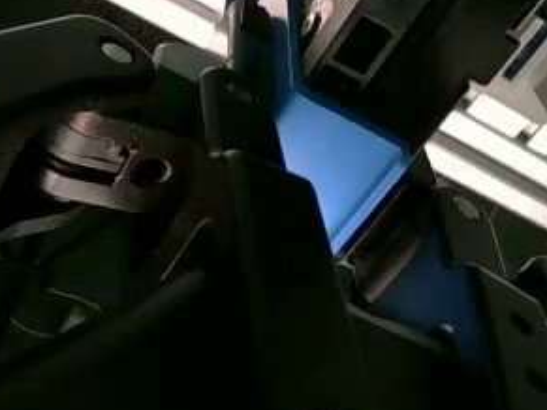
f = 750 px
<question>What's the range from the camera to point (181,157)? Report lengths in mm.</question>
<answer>111 mm or so.</answer>
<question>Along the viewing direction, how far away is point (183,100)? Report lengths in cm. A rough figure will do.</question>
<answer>It's 12 cm away.</answer>
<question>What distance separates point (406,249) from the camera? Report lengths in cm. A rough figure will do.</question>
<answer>Depth: 13 cm.</answer>
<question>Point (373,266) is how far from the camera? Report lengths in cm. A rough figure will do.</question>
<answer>Around 13 cm.</answer>
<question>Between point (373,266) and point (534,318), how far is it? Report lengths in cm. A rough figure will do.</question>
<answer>About 4 cm.</answer>
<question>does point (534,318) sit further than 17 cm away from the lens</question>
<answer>No</answer>
